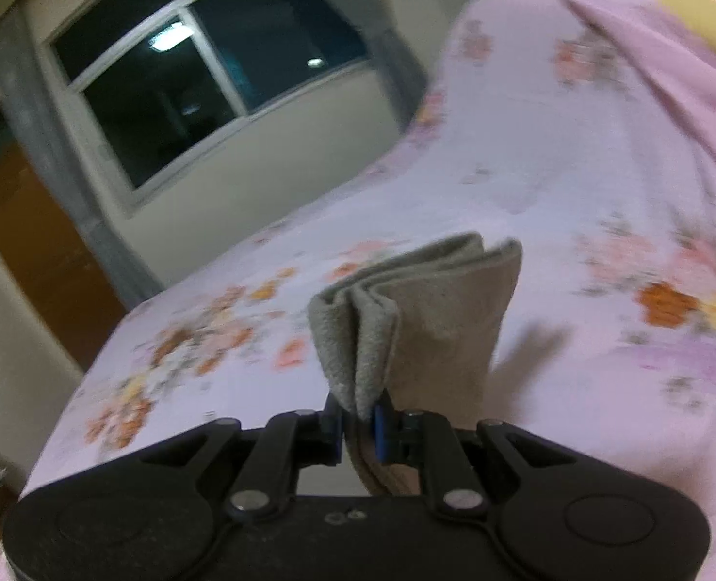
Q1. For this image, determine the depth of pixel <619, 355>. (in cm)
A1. 22.6 centimeters.

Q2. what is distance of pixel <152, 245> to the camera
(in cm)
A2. 192.7 centimeters.

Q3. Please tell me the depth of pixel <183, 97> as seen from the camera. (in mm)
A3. 1692 millimeters.

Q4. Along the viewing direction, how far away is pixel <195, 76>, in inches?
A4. 64.9 inches.

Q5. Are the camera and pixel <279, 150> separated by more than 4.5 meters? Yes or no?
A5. No.

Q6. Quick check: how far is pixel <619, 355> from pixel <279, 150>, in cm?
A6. 190.9 centimeters.

